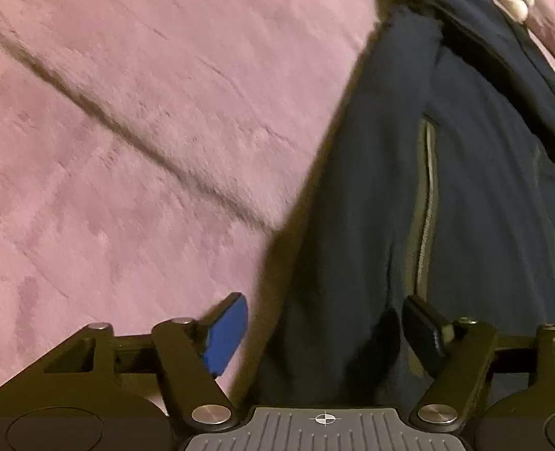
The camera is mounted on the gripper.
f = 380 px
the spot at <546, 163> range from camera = 13.6 inches.
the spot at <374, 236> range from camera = 6.8 inches.
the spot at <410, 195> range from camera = 7.8 inches.
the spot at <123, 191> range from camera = 5.4 inches.
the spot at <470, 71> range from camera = 12.3 inches.
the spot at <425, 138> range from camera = 9.0 inches.
